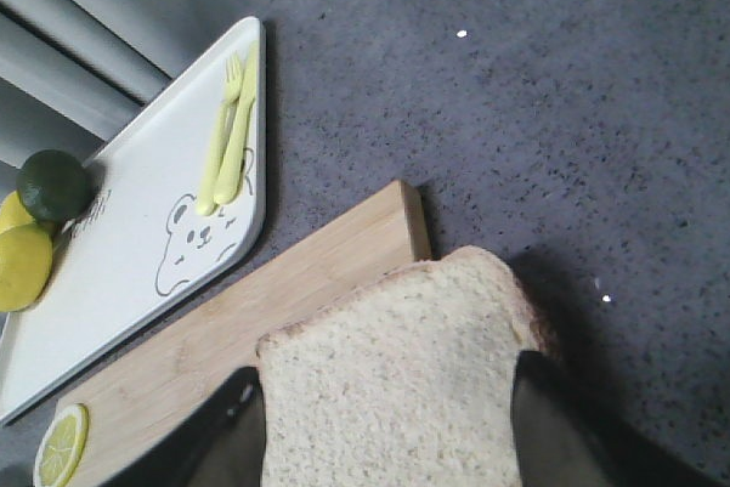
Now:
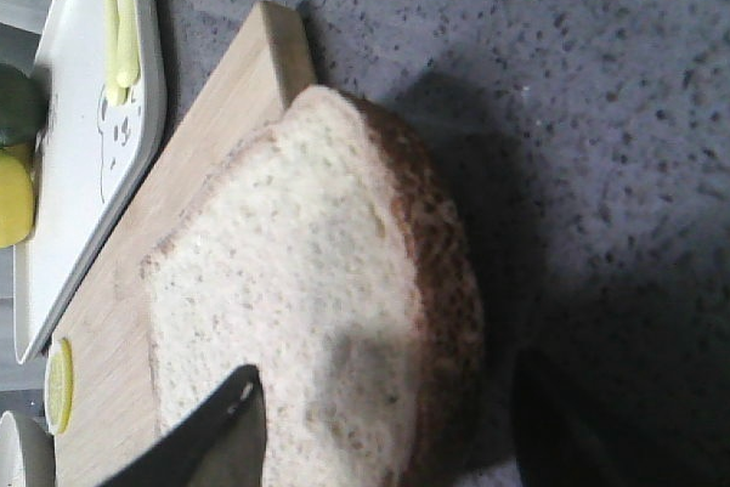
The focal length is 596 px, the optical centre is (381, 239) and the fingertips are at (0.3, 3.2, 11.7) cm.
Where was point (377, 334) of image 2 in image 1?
[510, 401]
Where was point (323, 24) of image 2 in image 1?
[438, 204]
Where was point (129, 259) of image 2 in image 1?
[204, 339]
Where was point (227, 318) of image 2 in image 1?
[360, 386]
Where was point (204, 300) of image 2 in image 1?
[335, 372]
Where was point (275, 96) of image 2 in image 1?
[405, 243]
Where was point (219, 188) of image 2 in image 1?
[366, 295]
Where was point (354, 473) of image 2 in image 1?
out of view
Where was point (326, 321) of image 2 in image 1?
[464, 391]
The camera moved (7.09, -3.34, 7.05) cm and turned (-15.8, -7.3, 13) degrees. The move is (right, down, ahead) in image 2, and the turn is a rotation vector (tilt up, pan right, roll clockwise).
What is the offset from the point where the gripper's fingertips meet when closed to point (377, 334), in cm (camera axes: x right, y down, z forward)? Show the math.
Same point in image 1: (510, 401)
Lens distortion: small
Without the rotation = (510, 401) rotated by (15.8, 7.3, -13) degrees = (602, 195)
Parallax in x = 602 - 377 = 225 px
Pixels from centre = 602 - 381 = 221 px
Depth = (focal length · move right - pixels from centre · move ahead) / parallax = (596 · 7.09 - 221 · 7.05) / 225 = (4225.64 - 1558.05) / 225 = 2667.59 / 225 = 11.9 cm
Right of the camera = (x - centre x) · depth / focal length = (377 - 381) · 11.9 / 596 = -0.1 cm
Down from the camera = (y - centre y) · depth / focal length = (334 - 239) · 11.9 / 596 = 1.9 cm
Offset = (right, down, depth) - fingertips = (-0.1, 1.9, 11.9) - (0.3, 3.2, 11.7) = (-0.4, -1.3, 0.2) cm
Is that point where the fingertips would close? maybe
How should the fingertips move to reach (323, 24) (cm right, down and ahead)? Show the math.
Same point in image 1: (438, 204)
Lens distortion: small
Without the rotation = (438, 204) rotated by (15.8, 7.3, -13) degrees = (492, 8)
Parallax in x = 492 - 323 = 169 px
Pixels from centre = 492 - 381 = 111 px
Depth = (focal length · move right - pixels from centre · move ahead) / parallax = (596 · 7.09 - 111 · 7.05) / 169 = (4225.64 - 782.55) / 169 = 3443.09 / 169 = 20.4 cm
Right of the camera = (x - centre x) · depth / focal length = (323 - 381) · 20.4 / 596 = -2.0 cm
Down from the camera = (y - centre y) · depth / focal length = (24 - 239) · 20.4 / 596 = -7.4 cm
Offset = (right, down, depth) - fingertips = (-2.0, -7.4, 20.4) - (0.3, 3.2, 11.7) = (-2.3, -10.6, 8.7) cm
Is that point where the fingertips would close? no
